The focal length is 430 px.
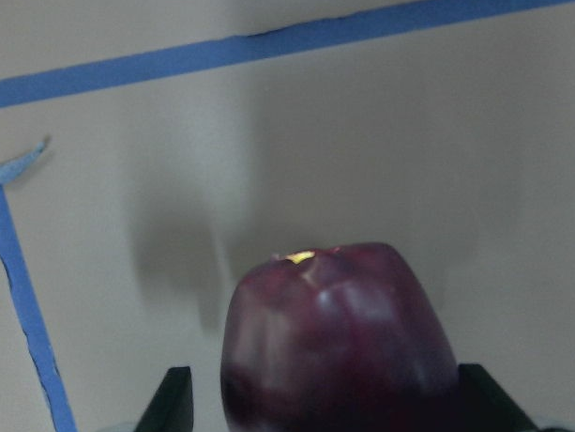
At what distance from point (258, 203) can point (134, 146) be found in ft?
0.159

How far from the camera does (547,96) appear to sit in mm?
153

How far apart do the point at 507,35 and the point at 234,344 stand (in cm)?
14.4

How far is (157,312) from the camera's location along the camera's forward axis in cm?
17.3

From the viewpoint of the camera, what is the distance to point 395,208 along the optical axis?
16.1 cm

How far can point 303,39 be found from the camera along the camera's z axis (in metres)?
0.152

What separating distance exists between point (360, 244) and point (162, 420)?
9.0 centimetres

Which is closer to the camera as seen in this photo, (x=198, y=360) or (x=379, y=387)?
(x=379, y=387)

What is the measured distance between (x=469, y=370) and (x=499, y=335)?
45 millimetres

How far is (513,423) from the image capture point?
10.9 centimetres

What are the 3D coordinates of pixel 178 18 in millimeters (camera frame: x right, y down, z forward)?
(-37, -66, 147)

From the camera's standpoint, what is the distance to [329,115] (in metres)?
0.154

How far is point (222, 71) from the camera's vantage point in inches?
5.90

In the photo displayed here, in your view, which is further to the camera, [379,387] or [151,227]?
[151,227]

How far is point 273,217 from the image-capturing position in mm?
164

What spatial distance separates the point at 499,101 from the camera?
15.3cm

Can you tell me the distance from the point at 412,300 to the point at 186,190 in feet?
0.301

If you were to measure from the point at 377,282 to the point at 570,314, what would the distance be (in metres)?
0.082

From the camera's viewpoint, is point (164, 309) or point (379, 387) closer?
point (379, 387)

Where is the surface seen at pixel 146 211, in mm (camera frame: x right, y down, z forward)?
(-52, -2, 161)

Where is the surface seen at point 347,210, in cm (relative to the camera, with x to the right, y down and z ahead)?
(2.2, -0.2, 16.1)
